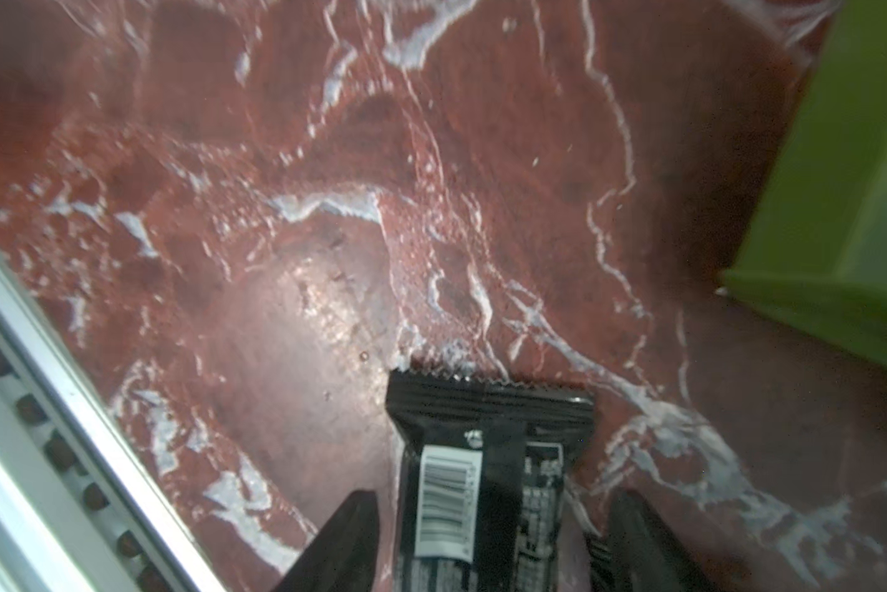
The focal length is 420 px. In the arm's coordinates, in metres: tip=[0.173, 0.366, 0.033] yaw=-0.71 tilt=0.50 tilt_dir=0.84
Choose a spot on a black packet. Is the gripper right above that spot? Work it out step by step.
Black packet: pixel (496, 439)
Going straight down, the gripper lands at: (494, 493)
Error right in the image: about 0.000 m
Error up in the image: about 0.012 m
Image right, in the arm's axes = (cos(yaw), sin(yaw)) = (cos(-0.71), sin(-0.71)) = (0.758, -0.652)
Image up, in the arm's axes = (-sin(yaw), cos(yaw)) = (0.652, 0.758)
Move = error right * image right + error up * image up = 0.000 * (0.758, -0.652) + 0.012 * (0.652, 0.758) = (0.008, 0.009) m
Target = tip + move = (0.173, 0.366) + (0.008, 0.009) = (0.181, 0.375) m
Length of the move = sqrt(0.008^2 + 0.009^2) = 0.012 m
Lined up (within 0.02 m)? 0.012 < 0.02, so yes
